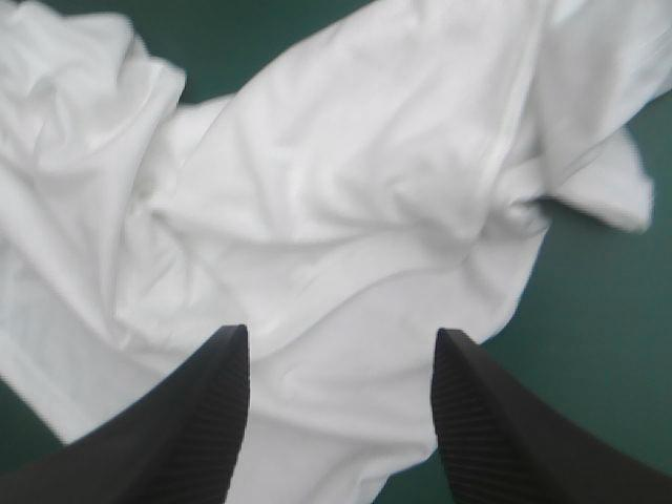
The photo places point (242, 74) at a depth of 0.290 metres.
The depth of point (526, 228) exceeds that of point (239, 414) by 0.136 metres.
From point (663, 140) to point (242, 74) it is 0.213 metres.
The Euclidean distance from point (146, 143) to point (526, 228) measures 0.202 metres.
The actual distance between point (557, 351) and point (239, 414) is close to 0.187 metres.
